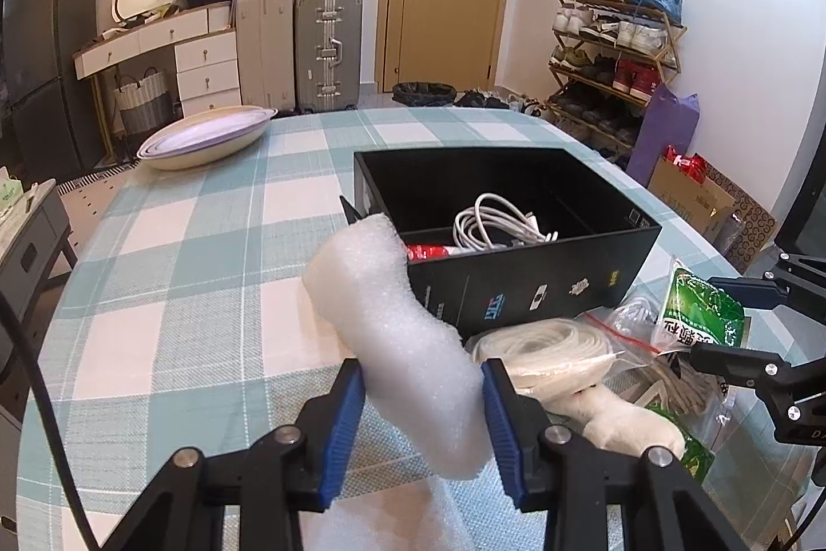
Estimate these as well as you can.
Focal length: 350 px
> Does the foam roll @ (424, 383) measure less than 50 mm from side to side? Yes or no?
yes
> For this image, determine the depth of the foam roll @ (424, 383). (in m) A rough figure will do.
0.10 m
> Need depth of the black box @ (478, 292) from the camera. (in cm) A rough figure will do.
17 cm
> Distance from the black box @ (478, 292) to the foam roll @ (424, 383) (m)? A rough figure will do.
0.08 m
